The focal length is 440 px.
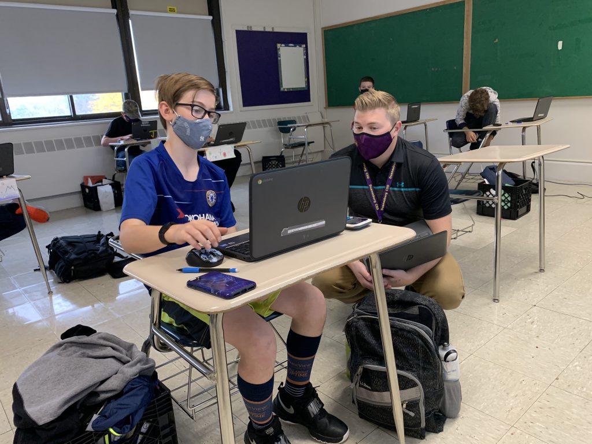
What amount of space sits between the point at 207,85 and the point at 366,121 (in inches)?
24.4

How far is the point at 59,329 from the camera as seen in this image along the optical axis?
234 centimetres

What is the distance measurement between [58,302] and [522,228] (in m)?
3.32

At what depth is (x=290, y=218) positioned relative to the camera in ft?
3.37

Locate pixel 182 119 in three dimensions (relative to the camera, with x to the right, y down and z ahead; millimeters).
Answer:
(-350, -318, 1370)

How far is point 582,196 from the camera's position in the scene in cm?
436

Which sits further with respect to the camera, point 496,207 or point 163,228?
point 496,207

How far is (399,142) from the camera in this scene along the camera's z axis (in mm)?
1777

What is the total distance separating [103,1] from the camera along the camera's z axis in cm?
537

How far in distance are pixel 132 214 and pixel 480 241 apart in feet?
8.90

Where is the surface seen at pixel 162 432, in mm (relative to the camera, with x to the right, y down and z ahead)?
(-395, 625, 1311)

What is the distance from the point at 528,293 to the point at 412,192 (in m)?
1.11

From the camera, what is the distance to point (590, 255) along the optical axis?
2814mm

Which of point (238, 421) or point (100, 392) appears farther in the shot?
point (238, 421)

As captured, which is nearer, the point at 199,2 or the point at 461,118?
the point at 461,118

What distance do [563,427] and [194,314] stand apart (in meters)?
1.22

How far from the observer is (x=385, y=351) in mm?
1308

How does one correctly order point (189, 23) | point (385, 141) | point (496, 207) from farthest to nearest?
1. point (189, 23)
2. point (496, 207)
3. point (385, 141)

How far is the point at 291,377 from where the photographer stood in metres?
1.44

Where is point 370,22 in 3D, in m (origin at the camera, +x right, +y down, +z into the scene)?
(1.13, -2.99, 6.64)

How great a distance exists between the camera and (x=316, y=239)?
1137 mm

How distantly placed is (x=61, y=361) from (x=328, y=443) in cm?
85

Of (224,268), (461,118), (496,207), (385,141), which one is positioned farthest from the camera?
(461,118)
